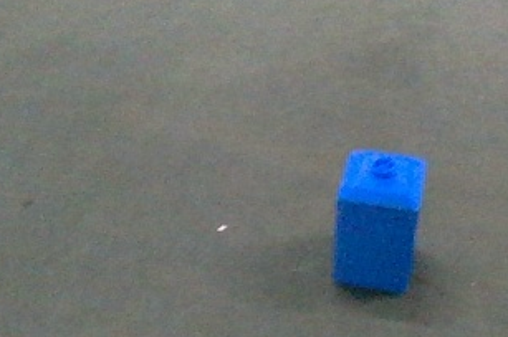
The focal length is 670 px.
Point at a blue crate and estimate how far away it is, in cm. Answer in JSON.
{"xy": [381, 185], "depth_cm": 36.7}
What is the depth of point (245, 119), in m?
0.559
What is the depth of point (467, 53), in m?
0.648
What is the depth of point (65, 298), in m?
0.406
